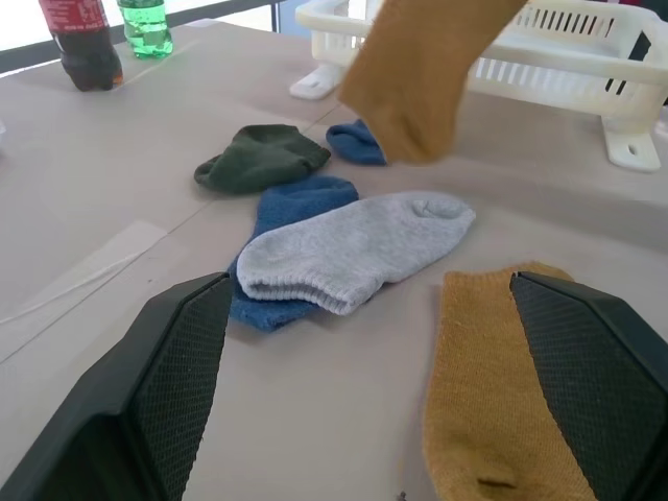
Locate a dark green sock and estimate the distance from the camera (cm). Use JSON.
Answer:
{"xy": [260, 157], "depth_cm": 35.5}

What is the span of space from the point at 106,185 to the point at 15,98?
0.806 ft

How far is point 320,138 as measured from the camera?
1.369 feet

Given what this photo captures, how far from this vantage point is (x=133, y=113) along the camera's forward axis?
446mm

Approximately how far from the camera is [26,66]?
2.014 feet

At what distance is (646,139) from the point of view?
0.424m

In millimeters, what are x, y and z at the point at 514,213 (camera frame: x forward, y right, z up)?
(329, 144, 32)

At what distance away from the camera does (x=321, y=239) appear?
0.900 ft

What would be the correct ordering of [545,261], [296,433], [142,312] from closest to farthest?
1. [142,312]
2. [296,433]
3. [545,261]

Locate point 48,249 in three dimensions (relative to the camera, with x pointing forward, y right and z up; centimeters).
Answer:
(27.8, -19.6, 0.2)

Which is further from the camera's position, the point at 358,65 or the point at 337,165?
the point at 337,165

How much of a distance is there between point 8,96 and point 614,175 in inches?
25.58

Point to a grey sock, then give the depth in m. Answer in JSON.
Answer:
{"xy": [355, 244], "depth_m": 0.274}

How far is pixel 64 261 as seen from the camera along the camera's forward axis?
270 mm

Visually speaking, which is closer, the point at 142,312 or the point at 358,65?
the point at 142,312

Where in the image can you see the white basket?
(586, 57)

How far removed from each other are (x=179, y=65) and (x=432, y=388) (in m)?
0.561

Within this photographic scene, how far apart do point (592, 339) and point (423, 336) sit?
165 millimetres

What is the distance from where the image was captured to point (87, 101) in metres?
0.464

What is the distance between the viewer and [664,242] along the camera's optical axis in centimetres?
30.7
